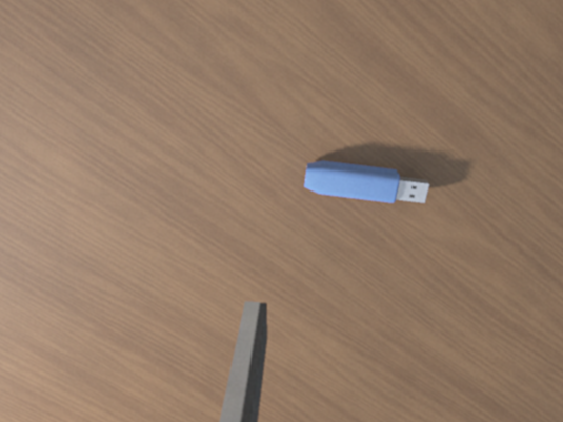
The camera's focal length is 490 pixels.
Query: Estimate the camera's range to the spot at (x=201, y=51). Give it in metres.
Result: around 0.184 m
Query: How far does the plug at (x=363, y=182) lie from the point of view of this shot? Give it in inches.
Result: around 7.4 in
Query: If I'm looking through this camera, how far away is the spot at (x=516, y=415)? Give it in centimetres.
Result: around 24.4 cm
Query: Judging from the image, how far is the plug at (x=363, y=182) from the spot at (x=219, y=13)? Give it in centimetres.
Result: around 8.1 cm
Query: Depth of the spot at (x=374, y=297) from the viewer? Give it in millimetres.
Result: around 222 mm
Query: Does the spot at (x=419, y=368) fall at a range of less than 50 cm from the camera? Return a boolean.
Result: true
